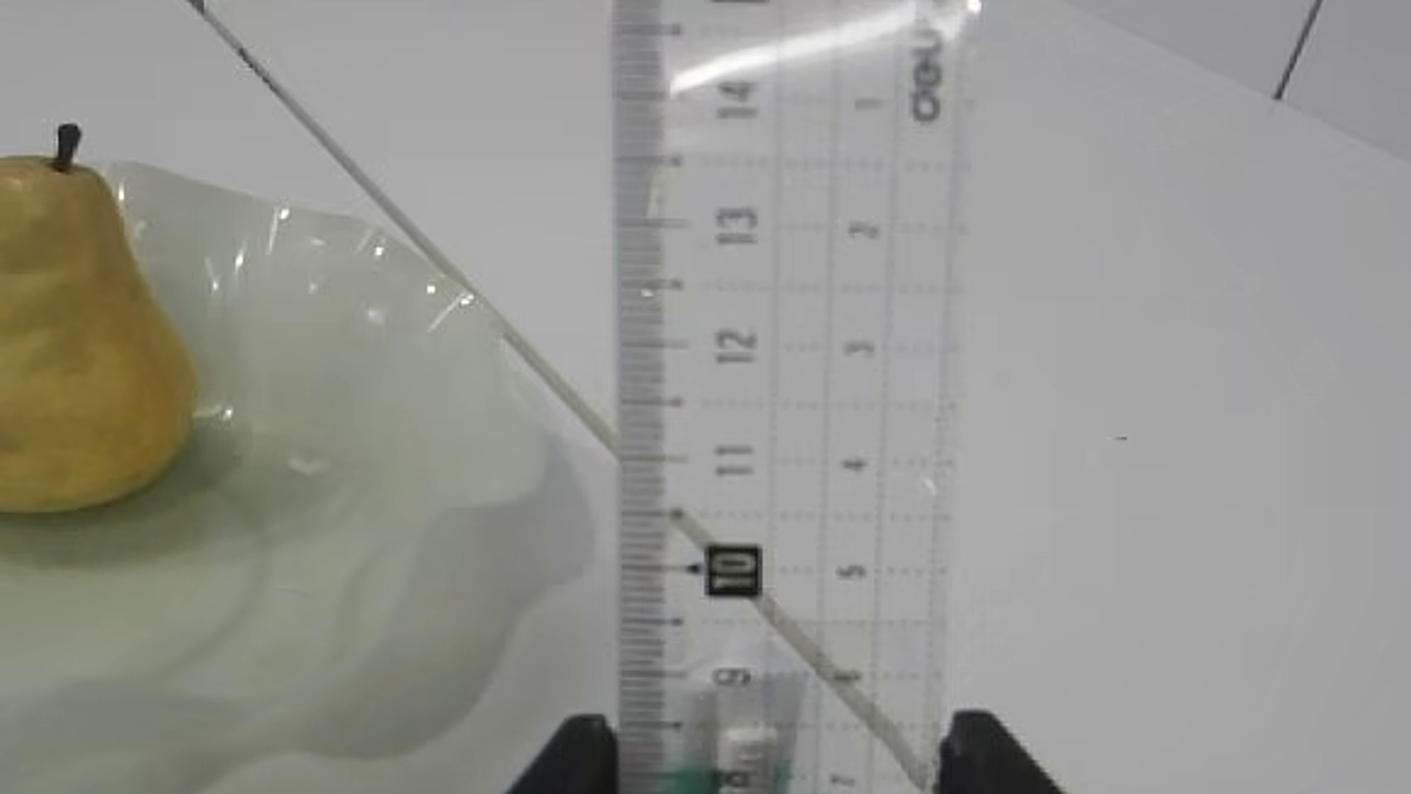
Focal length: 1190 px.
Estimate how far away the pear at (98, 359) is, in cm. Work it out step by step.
True span ≈ 7.9 cm
Edge pixels: (98, 176), (98, 503)
Apparent span = 503 − 176 = 327 px
Distance = focal length × true span / apparent span = 1190 × 7.9 / 327 = 28.7 cm
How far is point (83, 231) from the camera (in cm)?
27.7
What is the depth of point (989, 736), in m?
0.109
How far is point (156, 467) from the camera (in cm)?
30.7
